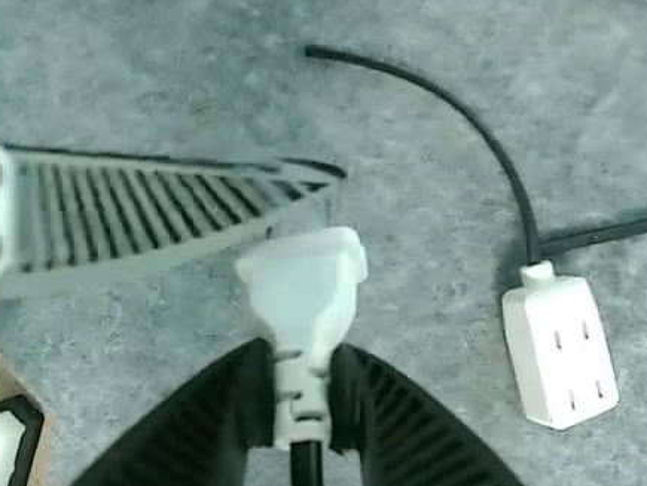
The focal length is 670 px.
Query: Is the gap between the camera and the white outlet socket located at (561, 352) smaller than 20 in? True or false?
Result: True
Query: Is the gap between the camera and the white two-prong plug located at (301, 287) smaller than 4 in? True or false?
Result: False
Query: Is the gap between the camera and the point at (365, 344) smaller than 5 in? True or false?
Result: False
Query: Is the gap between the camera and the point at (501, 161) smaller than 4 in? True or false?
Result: False
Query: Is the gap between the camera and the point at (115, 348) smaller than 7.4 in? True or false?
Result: False
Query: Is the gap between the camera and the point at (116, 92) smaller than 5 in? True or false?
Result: False
